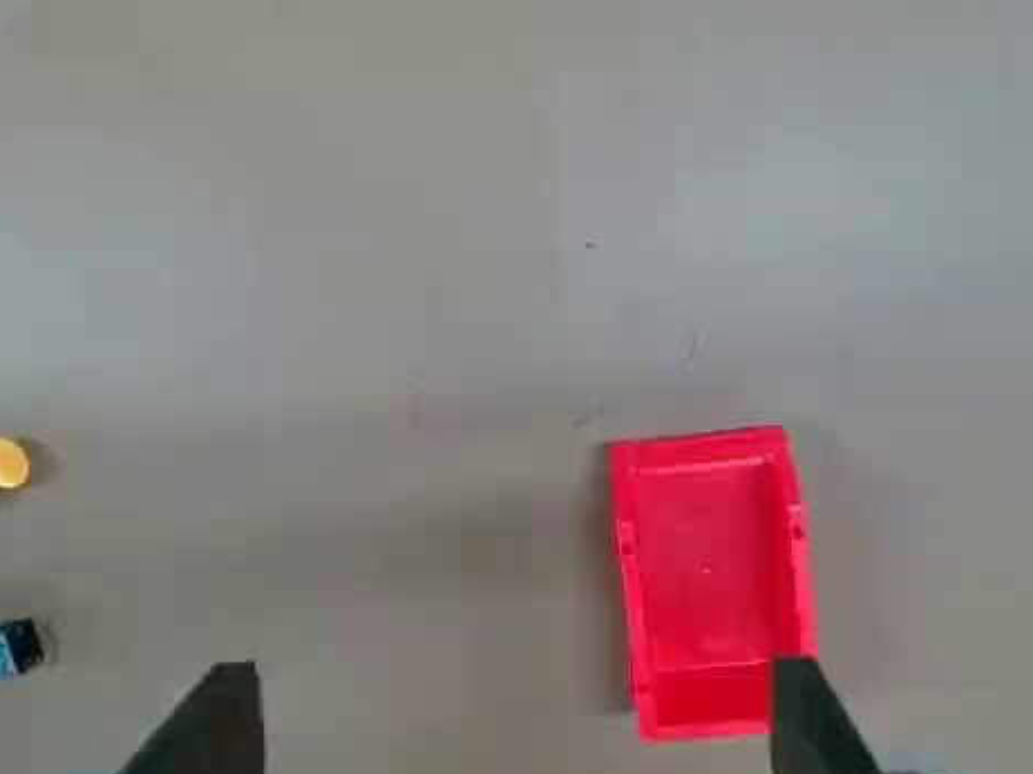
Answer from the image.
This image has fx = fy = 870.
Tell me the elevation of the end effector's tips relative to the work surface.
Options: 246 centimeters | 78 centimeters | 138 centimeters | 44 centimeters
44 centimeters
